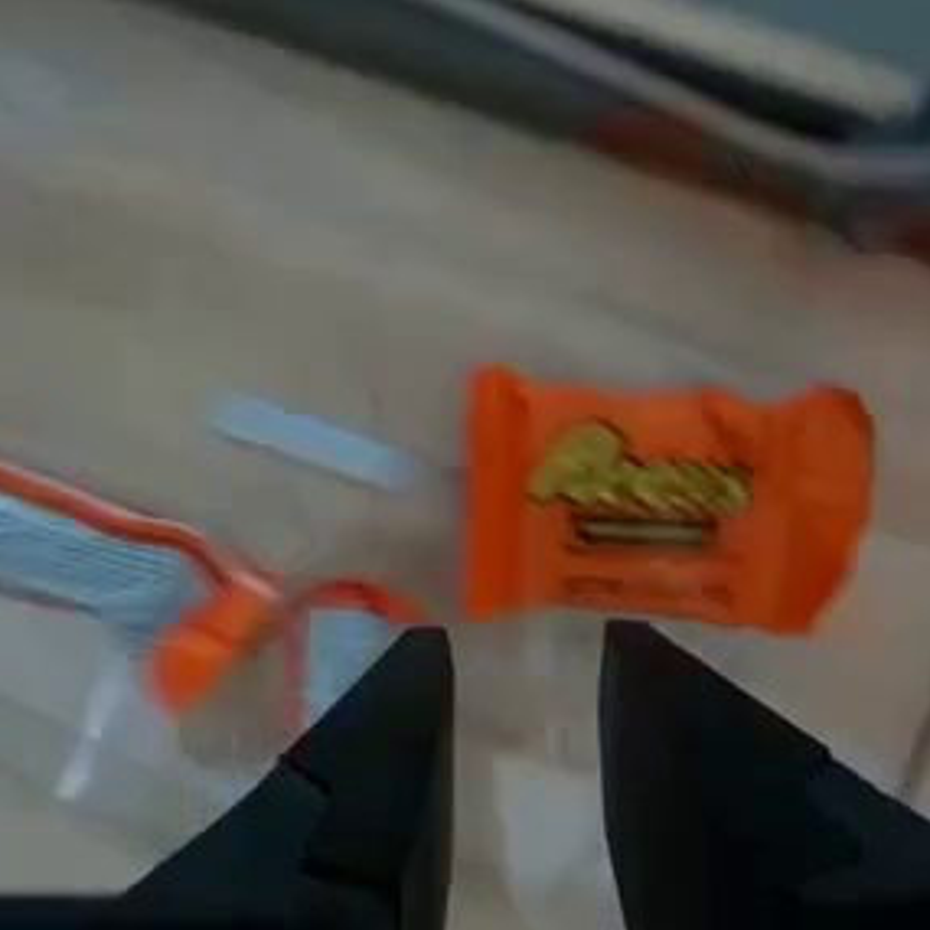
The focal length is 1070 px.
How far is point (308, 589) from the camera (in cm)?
23.2
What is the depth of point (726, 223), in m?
0.240
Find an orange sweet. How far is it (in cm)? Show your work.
Location: (670, 504)
Edges: (464, 491), (868, 512)
Size in pixels = √((868 − 464)² + (512 − 491)²) = 405 px
Real size ≈ 7.9 cm
Distance = focal length × real size ÷ size in pixels = 1070 × 7.9 ÷ 405 = 20.9 cm
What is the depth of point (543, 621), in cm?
23.2
